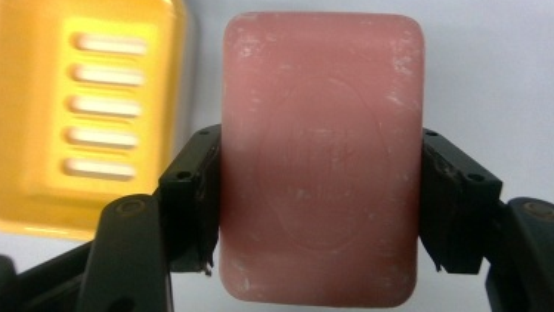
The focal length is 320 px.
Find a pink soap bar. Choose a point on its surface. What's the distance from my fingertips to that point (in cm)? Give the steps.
Where the fingertips would meet: pixel (307, 153), depth ≈ 11.2 cm
Pink soap bar: pixel (322, 157), depth ≈ 7.3 cm
Forward = object depth − fingertip depth = 7.3 − 11.2 = -3.9 cm
Right of the fingertips ≈ 0.0 cm
Down from the fingertips ≈ -0.1 cm
Straight-line distance = √(forward² + right² + down²) = √((-3.9)² + 0.0² + (-0.1)²) = 3.9 cm
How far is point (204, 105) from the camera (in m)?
0.18
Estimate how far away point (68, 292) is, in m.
0.06
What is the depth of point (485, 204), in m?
0.07
